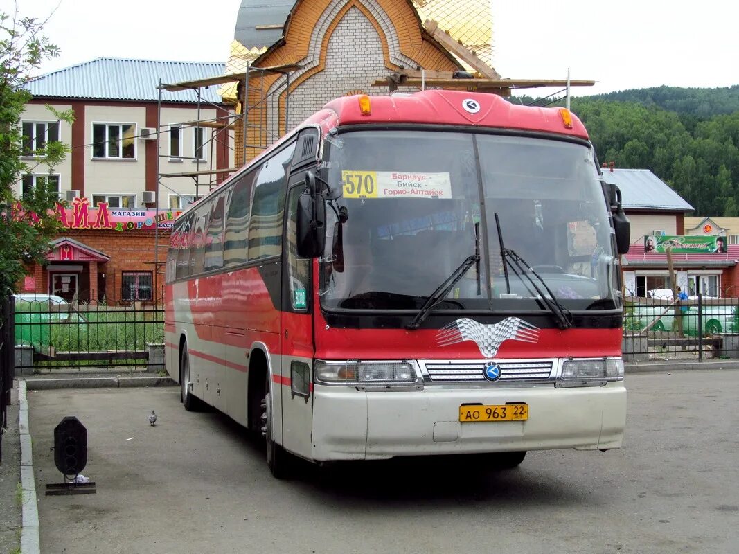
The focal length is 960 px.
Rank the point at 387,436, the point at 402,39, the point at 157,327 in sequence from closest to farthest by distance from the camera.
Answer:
the point at 387,436
the point at 157,327
the point at 402,39

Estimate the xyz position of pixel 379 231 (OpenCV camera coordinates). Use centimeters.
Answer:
(7, -35, 732)

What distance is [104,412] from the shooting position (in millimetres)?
14531

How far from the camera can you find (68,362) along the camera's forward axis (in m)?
20.0

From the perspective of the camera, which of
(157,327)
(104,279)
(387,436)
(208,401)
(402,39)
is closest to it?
(387,436)

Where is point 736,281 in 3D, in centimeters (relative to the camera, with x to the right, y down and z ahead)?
(2363, 29, 6172)

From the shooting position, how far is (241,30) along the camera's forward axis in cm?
2877

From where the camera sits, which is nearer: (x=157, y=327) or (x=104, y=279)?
(x=157, y=327)

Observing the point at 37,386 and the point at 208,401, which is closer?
the point at 208,401

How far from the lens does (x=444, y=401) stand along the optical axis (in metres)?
7.09

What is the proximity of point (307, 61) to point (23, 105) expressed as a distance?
18037 millimetres

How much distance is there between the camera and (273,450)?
29.5 feet

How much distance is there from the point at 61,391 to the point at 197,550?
1249cm

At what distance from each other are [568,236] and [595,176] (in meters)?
0.70

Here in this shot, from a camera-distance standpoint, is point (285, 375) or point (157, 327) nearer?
point (285, 375)

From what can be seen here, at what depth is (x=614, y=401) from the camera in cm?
757

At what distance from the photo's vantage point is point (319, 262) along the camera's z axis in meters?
7.24

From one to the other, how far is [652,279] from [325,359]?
5666cm

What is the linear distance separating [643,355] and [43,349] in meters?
13.6

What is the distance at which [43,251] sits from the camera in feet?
27.4

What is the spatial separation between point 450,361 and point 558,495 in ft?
5.96

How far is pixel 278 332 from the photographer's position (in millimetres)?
8438

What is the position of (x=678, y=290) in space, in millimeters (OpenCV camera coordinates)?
(12889, 564, 40000)
